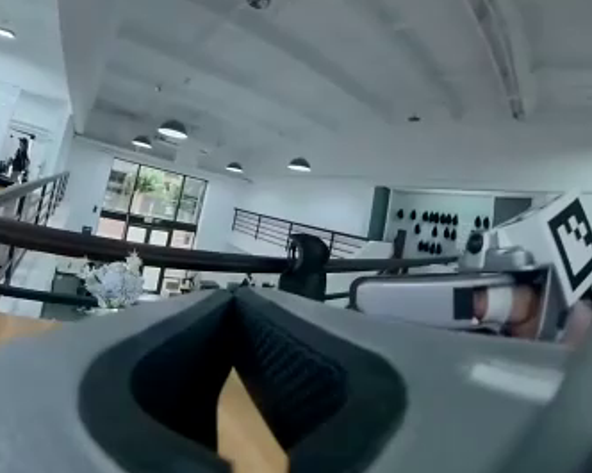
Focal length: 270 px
From the viewpoint of this photo, the point at (373, 38) is 10 feet away.
Measured from the camera, the point at (9, 157) is 10 feet away.
Of the point at (300, 74) and the point at (403, 150), the one with the larger depth is the point at (403, 150).
The straight-line distance between the point at (250, 81) and the point at (261, 220) is 13 feet.
Going straight from the point at (300, 74) to the point at (373, 38) covers 5 feet.
In camera coordinates, the point at (261, 220) has a depth of 25 feet.
